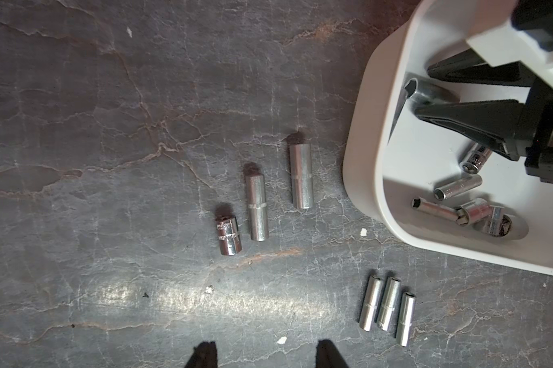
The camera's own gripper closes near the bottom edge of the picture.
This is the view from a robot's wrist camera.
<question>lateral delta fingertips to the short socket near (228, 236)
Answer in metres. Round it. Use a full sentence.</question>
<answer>The arm's lateral step to align the jaws with the short socket near (228, 236) is 0.03 metres to the left.</answer>
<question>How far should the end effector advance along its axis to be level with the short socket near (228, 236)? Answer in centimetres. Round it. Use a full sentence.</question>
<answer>The forward distance from the fingertips along the approach axis to the short socket near (228, 236) is 11 centimetres.</answer>
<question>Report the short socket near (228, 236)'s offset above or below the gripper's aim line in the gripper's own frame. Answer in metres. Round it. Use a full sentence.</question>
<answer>The up/down offset of the short socket near (228, 236) from the tool axis, in the tool frame, is 0.03 metres down.</answer>
